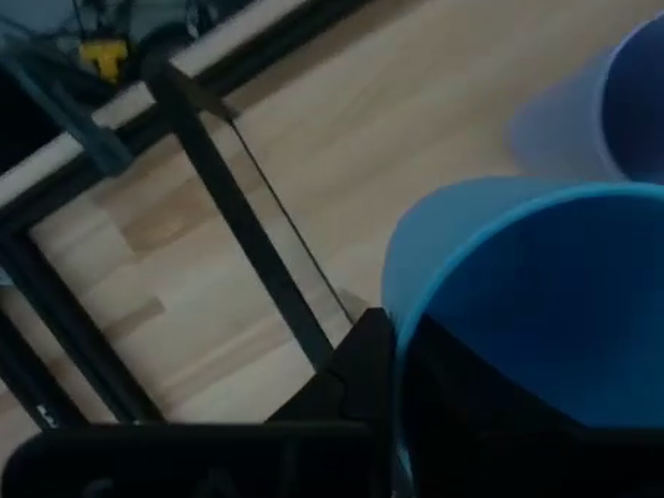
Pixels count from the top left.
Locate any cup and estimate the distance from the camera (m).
[570, 316], 0.142 meters
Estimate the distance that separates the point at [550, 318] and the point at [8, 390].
It's about 0.421 meters.
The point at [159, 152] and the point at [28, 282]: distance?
Around 0.136 meters, point to point.
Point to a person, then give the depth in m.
I don't see any person in this image.
